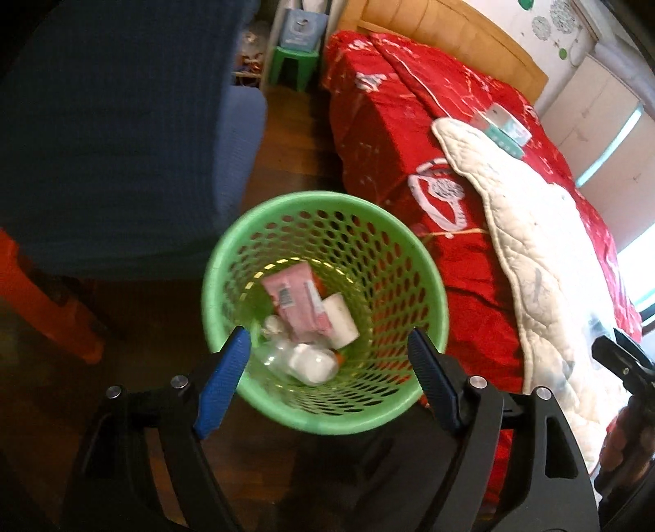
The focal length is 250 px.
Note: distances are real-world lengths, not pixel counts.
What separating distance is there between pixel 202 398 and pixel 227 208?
0.830ft

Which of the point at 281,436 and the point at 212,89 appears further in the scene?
the point at 281,436

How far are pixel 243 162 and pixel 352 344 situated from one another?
35.5 cm

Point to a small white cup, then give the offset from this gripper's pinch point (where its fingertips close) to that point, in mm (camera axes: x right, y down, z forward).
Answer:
(342,315), offset (21, 50, 285)

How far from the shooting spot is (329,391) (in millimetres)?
319

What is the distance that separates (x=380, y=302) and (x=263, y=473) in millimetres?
531

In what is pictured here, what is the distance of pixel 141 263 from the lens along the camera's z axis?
230 mm

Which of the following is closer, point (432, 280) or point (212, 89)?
point (212, 89)

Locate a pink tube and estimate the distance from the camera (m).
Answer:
(296, 303), 0.375 m

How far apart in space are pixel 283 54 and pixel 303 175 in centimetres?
89.3

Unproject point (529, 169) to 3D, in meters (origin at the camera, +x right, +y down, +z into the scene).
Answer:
(0.550, -0.262, 0.496)

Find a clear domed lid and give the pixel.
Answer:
(298, 360)

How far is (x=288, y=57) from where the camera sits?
1.09 m

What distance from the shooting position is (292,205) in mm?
283

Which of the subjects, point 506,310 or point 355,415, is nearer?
point 355,415

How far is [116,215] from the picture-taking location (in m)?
0.16

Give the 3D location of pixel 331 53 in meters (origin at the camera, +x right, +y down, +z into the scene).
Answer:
(0.011, -1.094, 0.975)

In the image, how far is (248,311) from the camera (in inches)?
15.90

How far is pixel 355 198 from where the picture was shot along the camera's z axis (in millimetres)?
307

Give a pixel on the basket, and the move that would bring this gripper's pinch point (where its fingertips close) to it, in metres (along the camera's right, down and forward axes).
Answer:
(245, 228), offset (-0.086, -0.071, 0.118)

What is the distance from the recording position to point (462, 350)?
0.888ft
